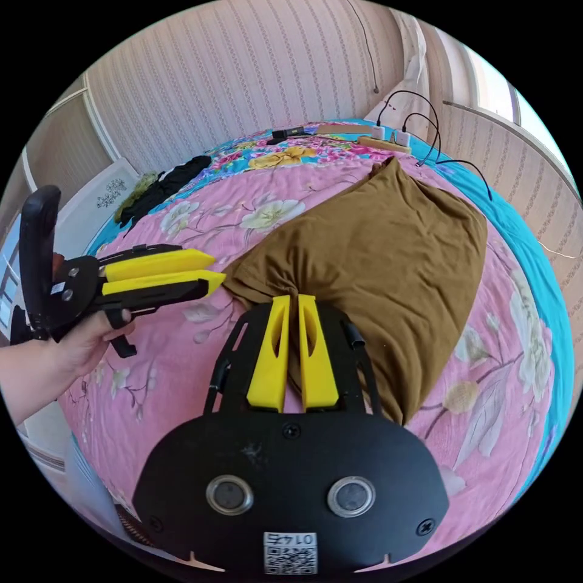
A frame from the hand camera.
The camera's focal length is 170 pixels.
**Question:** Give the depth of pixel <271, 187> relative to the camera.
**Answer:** 10.8 inches

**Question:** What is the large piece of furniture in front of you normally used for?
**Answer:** It is a bed, which is normally used for sleeping or resting.

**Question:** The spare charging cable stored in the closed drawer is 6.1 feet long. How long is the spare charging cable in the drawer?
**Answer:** The spare charging cable in the drawer is 6.1 feet long.

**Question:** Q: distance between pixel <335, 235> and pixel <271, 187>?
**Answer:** 7.7 inches

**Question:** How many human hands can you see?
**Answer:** One hand.

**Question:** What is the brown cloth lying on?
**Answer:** The brown cloth is lying on a pink floral bed cover.

